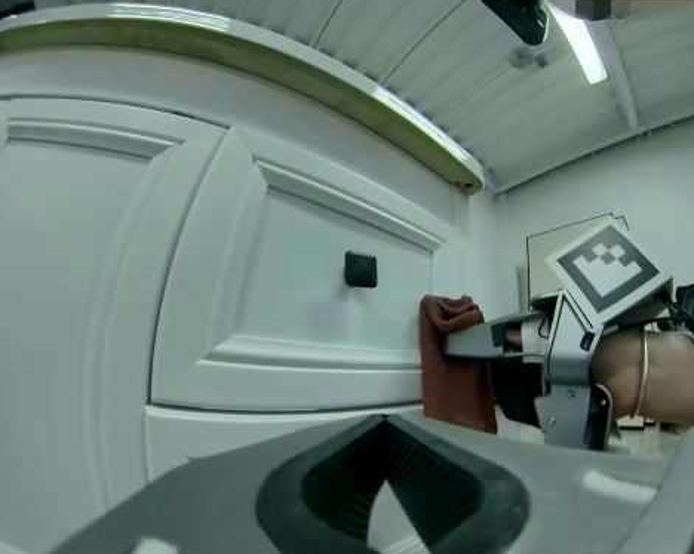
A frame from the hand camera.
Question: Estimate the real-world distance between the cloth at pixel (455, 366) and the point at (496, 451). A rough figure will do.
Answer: Approximately 6in

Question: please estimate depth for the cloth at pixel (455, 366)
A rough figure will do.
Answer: Approximately 7in

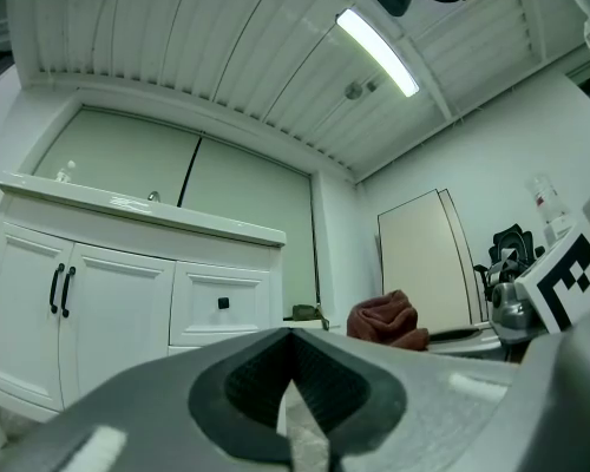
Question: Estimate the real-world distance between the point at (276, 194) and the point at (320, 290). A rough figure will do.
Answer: Approximately 55in

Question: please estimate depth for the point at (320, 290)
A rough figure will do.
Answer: Approximately 87in

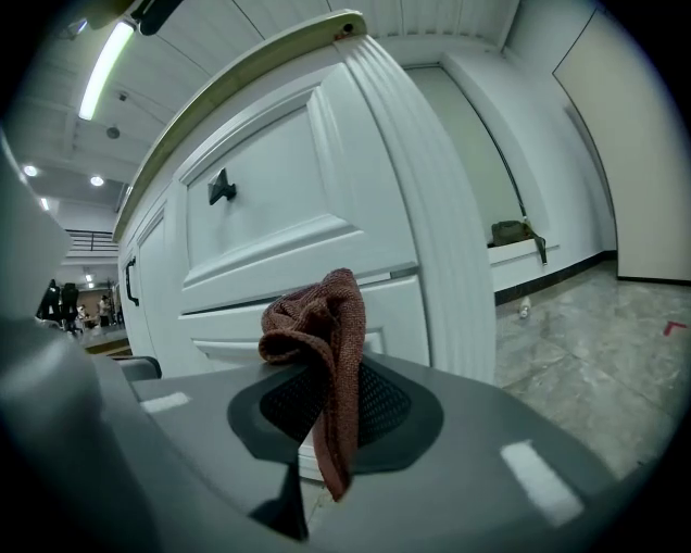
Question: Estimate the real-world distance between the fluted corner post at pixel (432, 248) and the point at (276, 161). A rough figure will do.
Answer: Approximately 6in

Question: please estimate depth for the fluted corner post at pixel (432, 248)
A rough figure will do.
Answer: Approximately 4in

